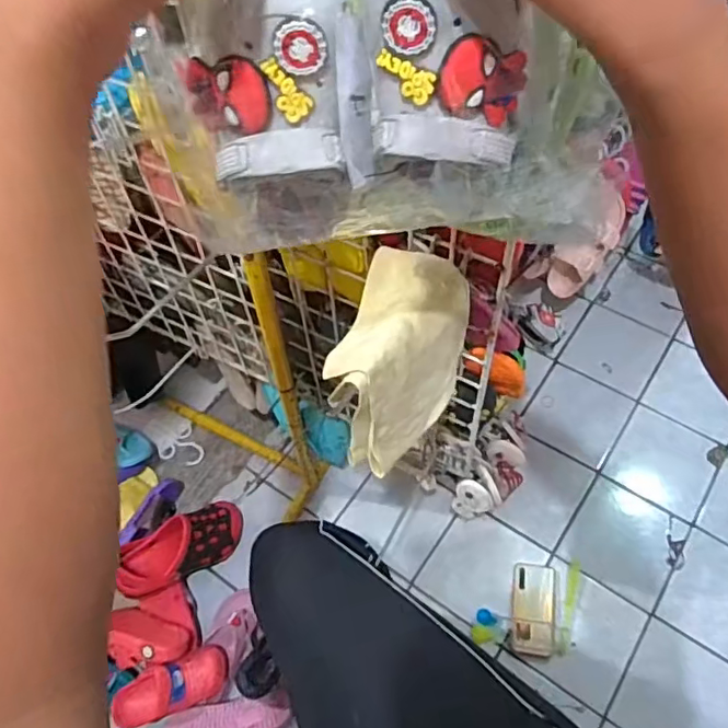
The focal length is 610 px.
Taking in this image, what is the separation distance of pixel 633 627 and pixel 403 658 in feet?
2.25

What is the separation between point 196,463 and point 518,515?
0.66 metres

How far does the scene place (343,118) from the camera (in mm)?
300

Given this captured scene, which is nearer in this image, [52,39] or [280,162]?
[52,39]

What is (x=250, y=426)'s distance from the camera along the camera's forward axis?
4.289 feet

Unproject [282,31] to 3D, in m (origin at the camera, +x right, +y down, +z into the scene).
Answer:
(-0.035, -0.146, 0.273)

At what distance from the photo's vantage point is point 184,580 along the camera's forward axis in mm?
1154

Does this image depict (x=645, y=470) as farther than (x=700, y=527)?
Yes

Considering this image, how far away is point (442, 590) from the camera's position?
113.8 centimetres

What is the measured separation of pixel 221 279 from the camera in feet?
2.84

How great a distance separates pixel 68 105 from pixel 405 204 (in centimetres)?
18.4

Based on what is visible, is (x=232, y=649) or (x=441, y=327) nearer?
(x=441, y=327)

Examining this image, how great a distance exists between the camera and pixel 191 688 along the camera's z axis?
102.9 centimetres

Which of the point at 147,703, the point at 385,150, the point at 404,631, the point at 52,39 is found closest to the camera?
the point at 52,39

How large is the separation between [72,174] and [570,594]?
1.10m

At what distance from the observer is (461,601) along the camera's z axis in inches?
44.11

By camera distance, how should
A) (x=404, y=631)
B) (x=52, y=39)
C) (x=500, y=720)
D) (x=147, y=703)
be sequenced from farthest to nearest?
(x=147, y=703) > (x=404, y=631) > (x=500, y=720) > (x=52, y=39)

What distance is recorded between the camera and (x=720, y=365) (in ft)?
1.04

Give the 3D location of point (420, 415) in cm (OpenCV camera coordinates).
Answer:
(5.3, 4.8, 56.6)

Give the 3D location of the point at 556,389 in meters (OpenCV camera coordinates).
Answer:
(0.438, 0.057, 1.365)

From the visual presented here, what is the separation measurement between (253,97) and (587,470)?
3.626ft

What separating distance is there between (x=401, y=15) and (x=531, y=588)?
41.48 inches

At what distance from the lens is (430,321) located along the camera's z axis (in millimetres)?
529
